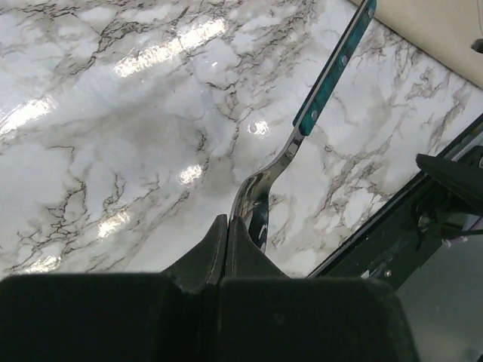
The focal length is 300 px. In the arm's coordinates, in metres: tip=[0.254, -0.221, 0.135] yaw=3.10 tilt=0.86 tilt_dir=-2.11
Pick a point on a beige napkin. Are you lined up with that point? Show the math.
Beige napkin: at (443, 28)
Going straight down, the gripper lands at: (167, 189)
Offset right in the picture ≈ 0.384 m
Offset up in the picture ≈ 0.195 m
Picture right, in the arm's axes = (cos(yaw), sin(yaw)) = (cos(3.10), sin(3.10)) = (-0.999, 0.042)
Picture up, in the arm's axes = (-sin(yaw), cos(yaw)) = (-0.042, -0.999)
Move = offset right · picture right + offset up · picture up = 0.384 · (-0.999, 0.042) + 0.195 · (-0.042, -0.999) = (-0.392, -0.179) m
Goal = tip + move = (0.254, -0.221) + (-0.392, -0.179) = (-0.138, -0.400) m
Distance to move = √((-0.392)² + (-0.179)²) = 0.431 m
Lined up (within 0.02 m)? 0.431 ≥ 0.02, so no
